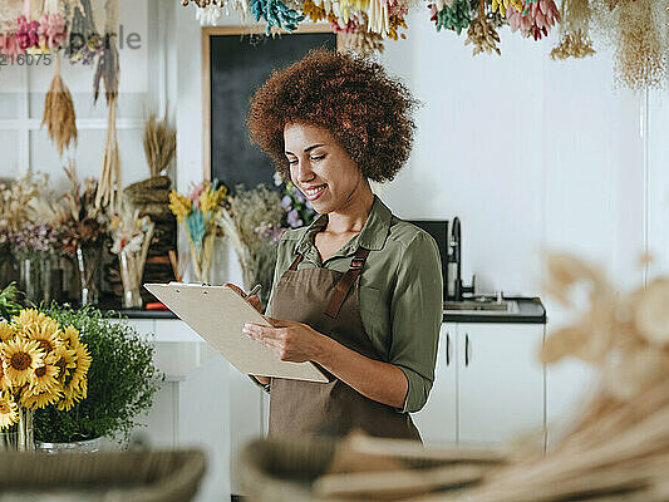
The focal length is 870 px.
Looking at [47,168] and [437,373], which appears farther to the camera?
[47,168]

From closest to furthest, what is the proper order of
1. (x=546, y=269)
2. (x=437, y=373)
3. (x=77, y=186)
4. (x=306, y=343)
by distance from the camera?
(x=546, y=269)
(x=306, y=343)
(x=437, y=373)
(x=77, y=186)

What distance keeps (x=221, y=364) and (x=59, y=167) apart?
2.04 m

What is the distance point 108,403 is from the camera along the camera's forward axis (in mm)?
2012

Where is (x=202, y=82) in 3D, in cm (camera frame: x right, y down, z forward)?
(-70, -89, 462)

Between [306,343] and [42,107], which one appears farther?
[42,107]

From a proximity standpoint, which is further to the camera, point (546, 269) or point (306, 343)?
point (306, 343)

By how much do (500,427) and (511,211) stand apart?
121 cm

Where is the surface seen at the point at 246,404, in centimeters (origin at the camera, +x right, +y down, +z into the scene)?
(-43, 75, 427)

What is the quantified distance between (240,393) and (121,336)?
2248 millimetres

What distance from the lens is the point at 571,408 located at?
0.49m

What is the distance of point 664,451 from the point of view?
1.49ft

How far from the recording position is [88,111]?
484 centimetres

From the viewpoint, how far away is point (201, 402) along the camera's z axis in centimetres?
295

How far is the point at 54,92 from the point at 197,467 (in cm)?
443

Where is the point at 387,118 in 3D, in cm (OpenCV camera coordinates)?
(12, -30, 196)

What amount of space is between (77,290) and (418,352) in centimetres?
340

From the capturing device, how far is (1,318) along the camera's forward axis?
2.01m

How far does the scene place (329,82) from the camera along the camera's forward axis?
191 cm

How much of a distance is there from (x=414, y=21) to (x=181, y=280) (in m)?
1.85

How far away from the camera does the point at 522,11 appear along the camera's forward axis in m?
2.49

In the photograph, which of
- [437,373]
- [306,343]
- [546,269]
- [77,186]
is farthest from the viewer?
[77,186]

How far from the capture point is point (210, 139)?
182 inches
